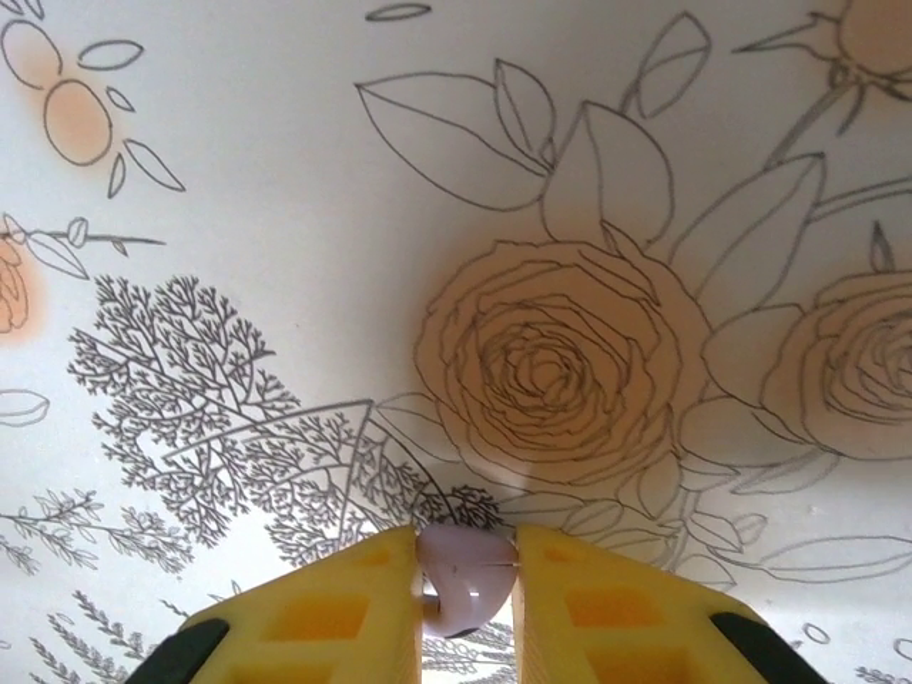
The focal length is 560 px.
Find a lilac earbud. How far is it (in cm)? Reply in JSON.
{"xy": [470, 563], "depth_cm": 8.4}
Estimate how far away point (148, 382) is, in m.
0.100
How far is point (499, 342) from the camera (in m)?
0.078
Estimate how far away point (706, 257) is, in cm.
6.6
